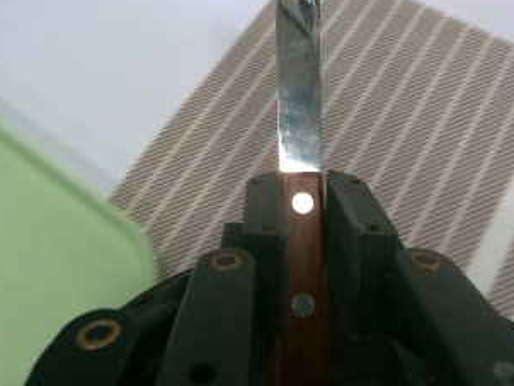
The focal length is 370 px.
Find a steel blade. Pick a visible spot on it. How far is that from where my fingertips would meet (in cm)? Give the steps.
Where the fingertips would meet: at (297, 203), depth ≈ 11.2 cm
Steel blade: at (300, 97), depth ≈ 10.2 cm
Forward = object depth - fingertip depth = 10.2 - 11.2 = -1.0 cm
Right of the fingertips ≈ 0.0 cm
Down from the fingertips ≈ -3.0 cm
Straight-line distance = √(forward² + right² + down²) = √((-1.0)² + 0.0² + (-3.0)²) = 3.2 cm
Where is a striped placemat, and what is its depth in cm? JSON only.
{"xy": [460, 131], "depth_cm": 17.2}
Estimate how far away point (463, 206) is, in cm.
16.0
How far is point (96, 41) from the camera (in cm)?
20.9
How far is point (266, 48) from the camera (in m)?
0.198
